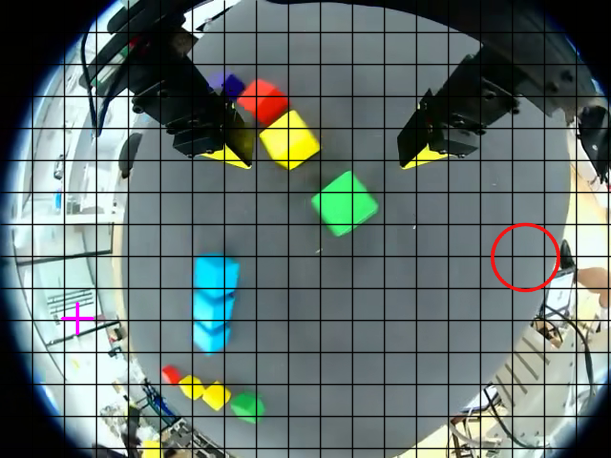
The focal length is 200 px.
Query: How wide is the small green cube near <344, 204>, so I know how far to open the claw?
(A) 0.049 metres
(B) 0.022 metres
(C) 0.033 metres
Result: (C) 0.033 metres
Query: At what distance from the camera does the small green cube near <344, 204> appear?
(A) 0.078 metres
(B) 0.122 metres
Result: (B) 0.122 metres
